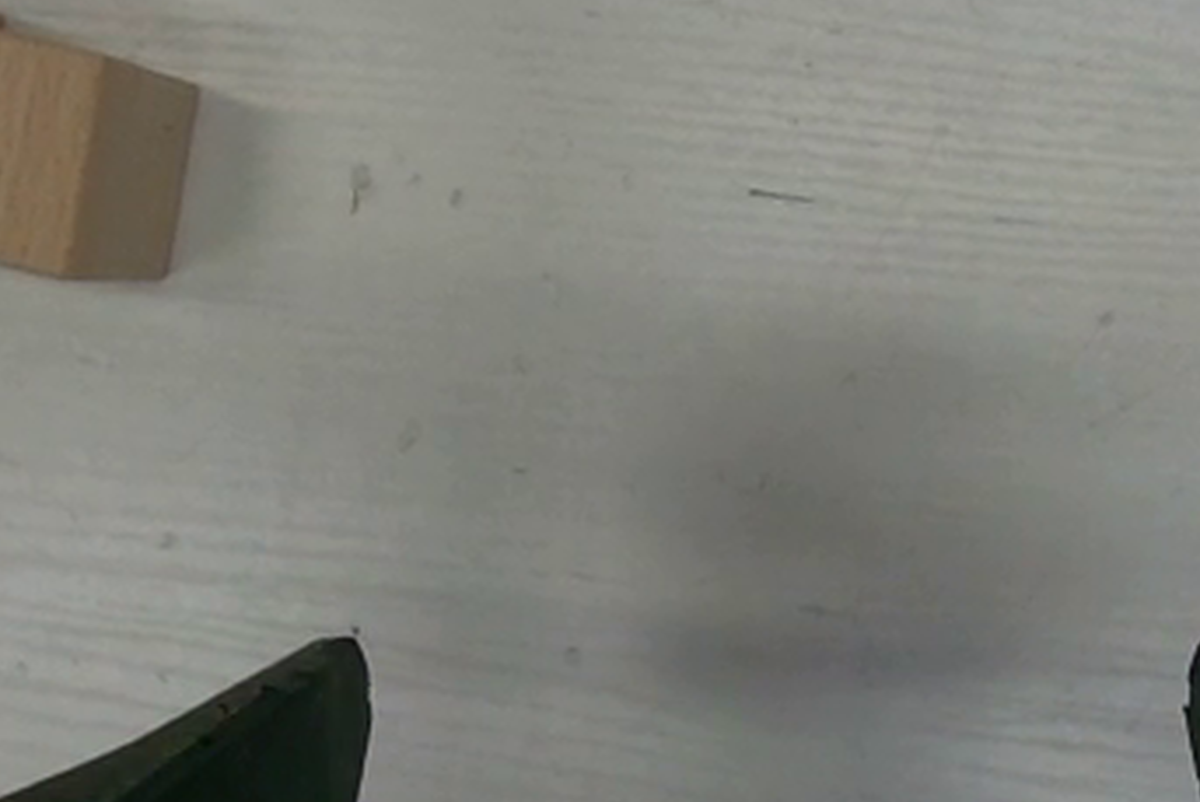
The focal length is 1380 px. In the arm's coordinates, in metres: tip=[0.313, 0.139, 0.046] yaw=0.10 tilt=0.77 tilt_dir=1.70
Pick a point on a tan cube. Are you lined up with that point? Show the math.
Tan cube: at (36, 155)
Spot straight below the gripper: (800, 553)
Error right in the picture: about -0.097 m
Error up in the picture: about 0.056 m
Picture right, in the arm's axes = (cos(yaw), sin(yaw)) = (cos(0.10), sin(0.10)) = (0.995, 0.100)
Picture up, in the arm's axes = (-sin(yaw), cos(yaw)) = (-0.100, 0.995)
Move = error right * picture right + error up * picture up = -0.097 * (0.995, 0.100) + 0.056 * (-0.100, 0.995) = (-0.102, 0.046) m
Goal = tip + move = (0.313, 0.139) + (-0.102, 0.046) = (0.211, 0.185) m
Length of the move = sqrt((-0.102)^2 + 0.046^2) = 0.112 m
Lined up (within 0.02 m)? 0.112 >= 0.02, so no
